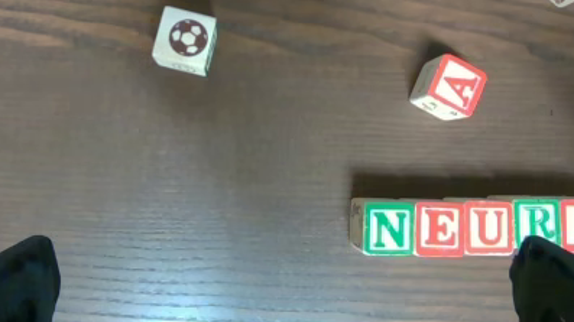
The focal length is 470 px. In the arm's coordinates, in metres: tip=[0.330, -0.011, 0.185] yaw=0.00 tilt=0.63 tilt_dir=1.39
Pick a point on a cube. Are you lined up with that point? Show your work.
Cube: pixel (448, 87)
Where the gripper would land if lowered vertically: (236, 205)
Offset right in the image ≈ 0.122 m
Offset up in the image ≈ 0.070 m
Image right, in the arm's axes = (cos(yaw), sin(yaw)) = (cos(0.00), sin(0.00)) = (1.000, 0.000)
Image up, in the arm's axes = (-sin(yaw), cos(yaw)) = (0.000, 1.000)
Move = offset right × image right + offset up × image up = 0.122 × (1.000, 0.000) + 0.070 × (0.000, 1.000) = (0.122, 0.070) m
Target = tip + move = (0.330, -0.011) + (0.122, 0.070) = (0.452, 0.059) m
Length of the move = √(0.122² + 0.070²) = 0.141 m
Lined up (within 0.02 m)? 0.141 ≥ 0.02, so no
